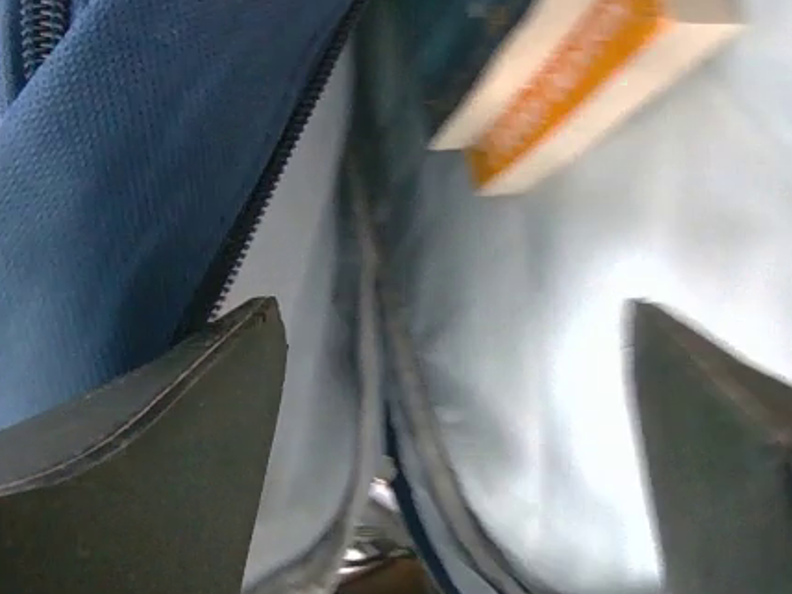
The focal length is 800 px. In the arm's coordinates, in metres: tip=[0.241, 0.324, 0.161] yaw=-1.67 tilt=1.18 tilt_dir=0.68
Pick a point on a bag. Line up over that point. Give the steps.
Bag: at (161, 123)
Spot straight below the gripper: (424, 324)
Gap right in the picture ~ 0.002 m
Gap up in the picture ~ 0.038 m
Picture right, in the arm's axes = (cos(yaw), sin(yaw)) = (cos(-1.67), sin(-1.67)) = (-0.099, -0.995)
Picture up, in the arm's axes = (-sin(yaw), cos(yaw)) = (0.995, -0.099)
Move = gap right * picture right + gap up * picture up = 0.002 * (-0.099, -0.995) + 0.038 * (0.995, -0.099) = (0.038, -0.006) m
New position = tip + move = (0.241, 0.324) + (0.038, -0.006) = (0.279, 0.318) m
Length of the move = sqrt(0.038**2 + (-0.006)**2) = 0.038 m
Lined up before moving (within 0.02 m)? 0.038 >= 0.02, so no
